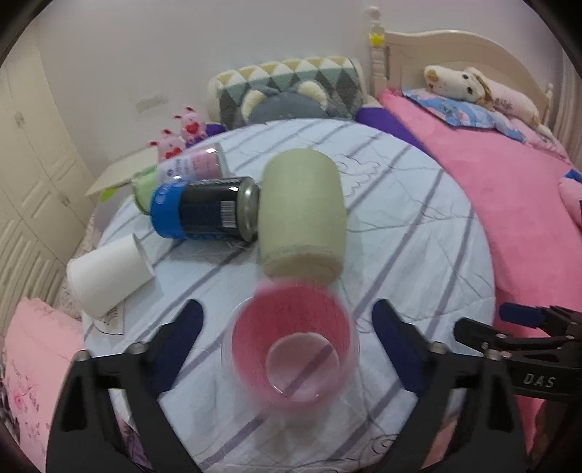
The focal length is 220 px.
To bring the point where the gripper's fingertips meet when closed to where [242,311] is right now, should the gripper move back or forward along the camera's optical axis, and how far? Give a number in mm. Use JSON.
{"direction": "back", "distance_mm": 20}

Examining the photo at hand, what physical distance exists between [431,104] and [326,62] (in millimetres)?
516

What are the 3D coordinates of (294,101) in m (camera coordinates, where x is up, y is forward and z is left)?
(0.536, 0.755, -0.035)

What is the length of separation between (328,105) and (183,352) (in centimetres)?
95.6

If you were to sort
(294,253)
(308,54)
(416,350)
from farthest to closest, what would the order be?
(308,54)
(294,253)
(416,350)

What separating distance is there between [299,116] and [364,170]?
0.630 meters

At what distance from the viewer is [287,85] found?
0.810 meters

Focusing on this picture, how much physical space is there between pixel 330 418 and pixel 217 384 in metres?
0.085

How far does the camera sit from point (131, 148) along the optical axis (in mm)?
1244

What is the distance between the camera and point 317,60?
802 mm

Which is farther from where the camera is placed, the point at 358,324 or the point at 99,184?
the point at 99,184

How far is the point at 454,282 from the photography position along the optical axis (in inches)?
6.05

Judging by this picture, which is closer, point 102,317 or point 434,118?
point 102,317

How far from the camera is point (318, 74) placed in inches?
31.08

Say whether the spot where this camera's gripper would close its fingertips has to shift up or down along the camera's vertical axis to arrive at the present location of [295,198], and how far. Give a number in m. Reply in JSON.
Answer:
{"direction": "up", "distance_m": 0.064}

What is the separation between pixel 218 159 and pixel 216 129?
773 millimetres

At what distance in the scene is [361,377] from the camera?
127 mm

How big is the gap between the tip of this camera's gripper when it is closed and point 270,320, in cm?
1.7

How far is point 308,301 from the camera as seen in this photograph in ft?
0.388

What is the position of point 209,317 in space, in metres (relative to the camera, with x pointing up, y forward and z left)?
(-0.067, 0.176, 0.065)

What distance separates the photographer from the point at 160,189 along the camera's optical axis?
20.9cm

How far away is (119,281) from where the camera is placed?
0.559 ft

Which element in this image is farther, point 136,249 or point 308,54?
point 308,54

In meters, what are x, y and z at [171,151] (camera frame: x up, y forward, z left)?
(0.284, 0.615, 0.368)

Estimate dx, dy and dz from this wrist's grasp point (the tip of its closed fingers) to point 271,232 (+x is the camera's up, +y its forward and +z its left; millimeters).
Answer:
(40, 26, 10)

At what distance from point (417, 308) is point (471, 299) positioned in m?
0.059

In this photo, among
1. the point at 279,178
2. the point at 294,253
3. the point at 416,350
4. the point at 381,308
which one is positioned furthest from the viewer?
the point at 279,178
